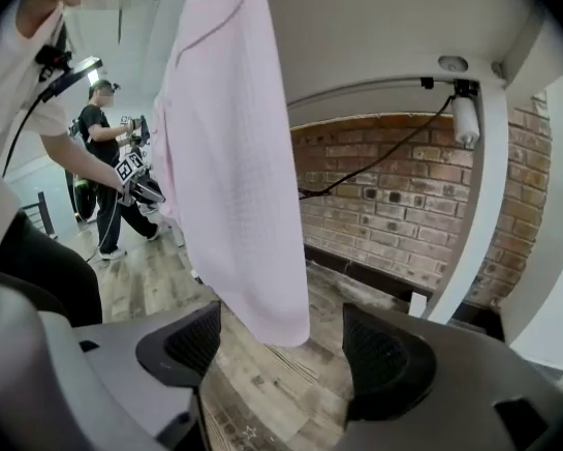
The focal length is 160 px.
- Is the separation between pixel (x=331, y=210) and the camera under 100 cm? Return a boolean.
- True
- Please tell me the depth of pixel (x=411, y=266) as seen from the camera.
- 45.2 cm
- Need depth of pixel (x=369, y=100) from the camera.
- 21.4 cm
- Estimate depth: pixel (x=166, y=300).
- 67.2 cm
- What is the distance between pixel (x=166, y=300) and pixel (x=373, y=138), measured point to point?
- 118.9 cm
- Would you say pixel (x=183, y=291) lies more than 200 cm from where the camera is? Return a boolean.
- False
